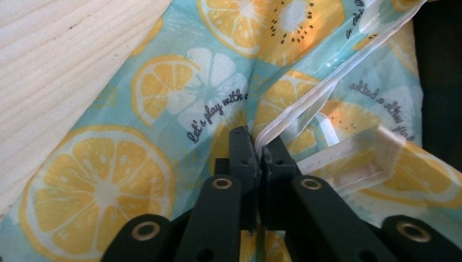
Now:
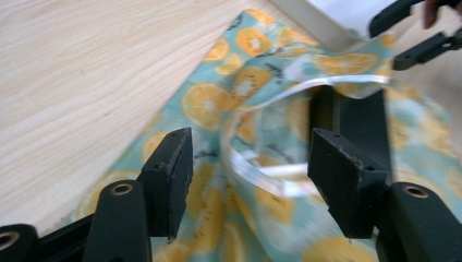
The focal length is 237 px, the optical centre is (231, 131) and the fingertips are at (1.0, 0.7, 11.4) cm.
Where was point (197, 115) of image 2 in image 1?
[227, 25]
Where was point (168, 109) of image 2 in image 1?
[176, 13]
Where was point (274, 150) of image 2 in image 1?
[359, 92]
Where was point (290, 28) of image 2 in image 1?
out of view
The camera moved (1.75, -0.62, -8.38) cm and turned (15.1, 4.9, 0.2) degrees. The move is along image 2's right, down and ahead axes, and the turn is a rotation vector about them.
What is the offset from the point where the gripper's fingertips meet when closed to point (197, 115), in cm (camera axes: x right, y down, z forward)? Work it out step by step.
In image 1: (227, 25)
Lens distortion: small
With the camera's turn undone = (227, 25) rotated by (-15.1, -4.9, -0.2) degrees = (207, 93)
Parallax in y = 93 - 115 = -22 px
Pixels from centre = 93 - 131 = -38 px
Depth = (focal length * move down - pixels from centre * move ahead) / parallax = (237 * (-0.62) - (-38) * (-8.38)) / (-22) = (-146.94 - 318.44) / (-22) = -465.38 / (-22) = 21.2 cm
Right of the camera = (x - centre x) * depth / focal length = (197 - 231) * 21.2 / 237 = -3.0 cm
Down from the camera = (y - centre y) * depth / focal length = (115 - 131) * 21.2 / 237 = -1.4 cm
From the fingertips = (right, down, depth) - fingertips = (-3.0, -1.4, 21.2) - (1.0, 0.7, 11.4) = (-4.0, -2.1, 9.8) cm
Between the fingers? no
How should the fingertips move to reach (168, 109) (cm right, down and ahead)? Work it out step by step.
In image 1: (176, 13)
Lens distortion: small
With the camera's turn undone = (176, 13) rotated by (-15.1, -4.9, -0.2) degrees = (160, 82)
Parallax in y = 82 - 109 = -27 px
Pixels from centre = 82 - 131 = -49 px
Depth = (focal length * move down - pixels from centre * move ahead) / parallax = (237 * (-0.62) - (-49) * (-8.38)) / (-27) = (-146.94 - 410.62) / (-27) = -557.56 / (-27) = 20.7 cm
Right of the camera = (x - centre x) * depth / focal length = (168 - 231) * 20.7 / 237 = -5.5 cm
Down from the camera = (y - centre y) * depth / focal length = (109 - 131) * 20.7 / 237 = -1.9 cm
From the fingertips = (right, down, depth) - fingertips = (-5.5, -1.9, 20.7) - (1.0, 0.7, 11.4) = (-6.5, -2.6, 9.3) cm
Between the fingers? no
